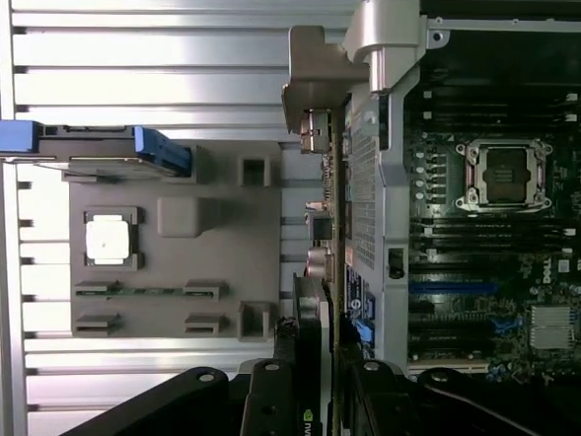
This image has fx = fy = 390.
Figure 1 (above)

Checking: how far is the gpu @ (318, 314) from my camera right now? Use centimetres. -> The camera is separated from the gpu @ (318, 314) by 13.8 cm.
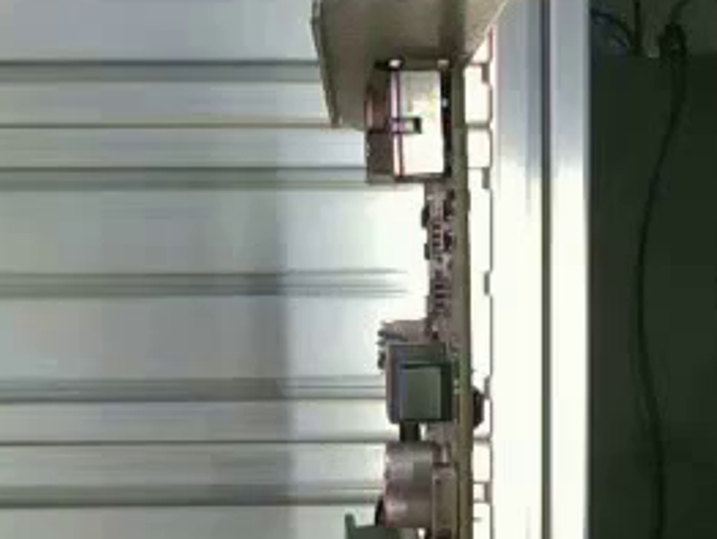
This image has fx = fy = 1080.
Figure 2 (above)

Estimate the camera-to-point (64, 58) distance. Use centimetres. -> Along the camera's viewing axis, point (64, 58) is 39.2 cm out.
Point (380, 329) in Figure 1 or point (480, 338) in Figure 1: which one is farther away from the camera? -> Checking point (380, 329) in Figure 1 against point (480, 338) in Figure 1, the farther from the camera turns out to be point (480, 338) in Figure 1.
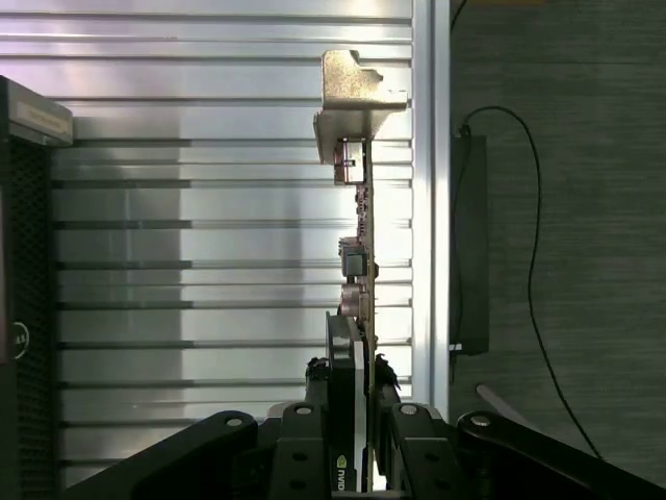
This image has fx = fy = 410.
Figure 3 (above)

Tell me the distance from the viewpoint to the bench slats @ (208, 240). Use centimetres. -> The bench slats @ (208, 240) has a depth from the camera of 40.8 cm.
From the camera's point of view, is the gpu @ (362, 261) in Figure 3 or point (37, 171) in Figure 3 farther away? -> Between the gpu @ (362, 261) in Figure 3 and point (37, 171) in Figure 3, the one that lies farther from the camera is point (37, 171) in Figure 3.
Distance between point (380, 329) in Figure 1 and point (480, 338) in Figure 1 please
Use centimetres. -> Taking depth into account, point (380, 329) in Figure 1 and point (480, 338) in Figure 1 are 21.0 cm apart.
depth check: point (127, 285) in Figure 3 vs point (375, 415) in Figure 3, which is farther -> Out of point (127, 285) in Figure 3 and point (375, 415) in Figure 3, the one further from the camera is point (127, 285) in Figure 3.
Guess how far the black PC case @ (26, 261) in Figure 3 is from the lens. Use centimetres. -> The camera sees the black PC case @ (26, 261) in Figure 3 at a depth of 36.6 cm.
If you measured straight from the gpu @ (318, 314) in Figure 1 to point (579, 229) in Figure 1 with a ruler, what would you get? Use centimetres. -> The vector from the gpu @ (318, 314) in Figure 1 to point (579, 229) in Figure 1 has a length of 39.5 cm.
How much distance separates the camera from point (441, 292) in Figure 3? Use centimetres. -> Point (441, 292) in Figure 3 has a depth from the camera of 41.8 cm.
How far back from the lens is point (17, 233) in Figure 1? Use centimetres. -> Point (17, 233) in Figure 1 lies at roughly 40.8 cm from the camera.
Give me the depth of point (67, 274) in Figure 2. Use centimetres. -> Looking through the camera, point (67, 274) in Figure 2 is about 38.7 cm away.
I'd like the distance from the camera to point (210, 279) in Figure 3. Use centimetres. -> Seen from the camera, point (210, 279) in Figure 3 lies at a depth of 41.0 cm.
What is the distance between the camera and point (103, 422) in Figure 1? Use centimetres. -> From where the picture was taken, point (103, 422) in Figure 1 is about 8.1 cm away.
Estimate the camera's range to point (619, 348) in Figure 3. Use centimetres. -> The estimated depth of point (619, 348) in Figure 3 from the camera is 131.3 cm.
